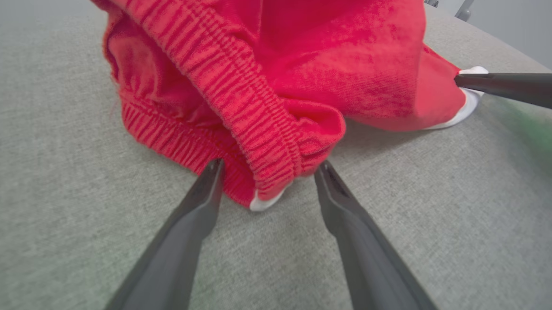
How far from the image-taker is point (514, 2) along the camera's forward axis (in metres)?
0.745

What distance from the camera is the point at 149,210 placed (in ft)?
0.332

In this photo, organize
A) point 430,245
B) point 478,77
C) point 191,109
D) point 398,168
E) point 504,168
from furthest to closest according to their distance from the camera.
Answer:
point 478,77 → point 504,168 → point 398,168 → point 430,245 → point 191,109

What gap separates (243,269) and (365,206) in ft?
0.230

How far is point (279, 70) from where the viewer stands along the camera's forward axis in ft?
0.324

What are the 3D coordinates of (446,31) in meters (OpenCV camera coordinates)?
(0.257, -0.187, 0.334)

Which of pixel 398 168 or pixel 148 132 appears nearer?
pixel 148 132

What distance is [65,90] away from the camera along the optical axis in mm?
134

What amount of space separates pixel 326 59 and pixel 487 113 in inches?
8.09

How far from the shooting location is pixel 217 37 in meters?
0.070

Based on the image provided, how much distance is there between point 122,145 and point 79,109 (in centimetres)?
3.9

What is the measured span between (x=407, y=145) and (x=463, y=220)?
54 millimetres

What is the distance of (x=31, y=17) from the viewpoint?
0.613 ft

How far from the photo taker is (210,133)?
104 mm

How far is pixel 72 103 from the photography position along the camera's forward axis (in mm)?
128

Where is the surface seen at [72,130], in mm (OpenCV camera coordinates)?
(-107, -13, 118)

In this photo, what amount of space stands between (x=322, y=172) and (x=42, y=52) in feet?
0.692

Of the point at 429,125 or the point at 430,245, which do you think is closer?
the point at 430,245

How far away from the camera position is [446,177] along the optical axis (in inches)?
5.87

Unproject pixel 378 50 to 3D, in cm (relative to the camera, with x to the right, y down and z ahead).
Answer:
(4.5, -4.6, 10.1)

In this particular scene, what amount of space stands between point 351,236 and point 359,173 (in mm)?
71

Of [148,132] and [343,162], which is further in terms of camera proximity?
[343,162]

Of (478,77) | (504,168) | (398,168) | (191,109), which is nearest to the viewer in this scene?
(191,109)
